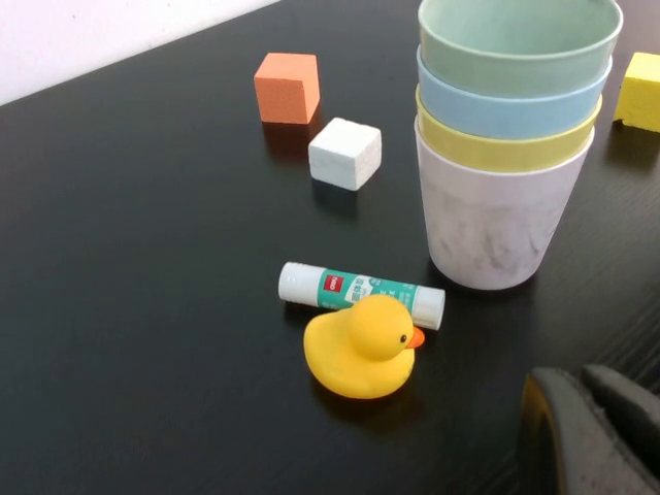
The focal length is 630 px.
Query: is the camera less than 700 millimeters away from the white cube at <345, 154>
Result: yep
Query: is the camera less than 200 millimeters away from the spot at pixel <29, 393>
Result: nope
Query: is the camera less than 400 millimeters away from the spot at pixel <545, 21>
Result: yep
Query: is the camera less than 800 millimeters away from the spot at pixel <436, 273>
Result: yep
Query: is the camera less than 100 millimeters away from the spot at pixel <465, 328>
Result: nope
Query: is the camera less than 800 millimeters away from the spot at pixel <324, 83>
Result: yep
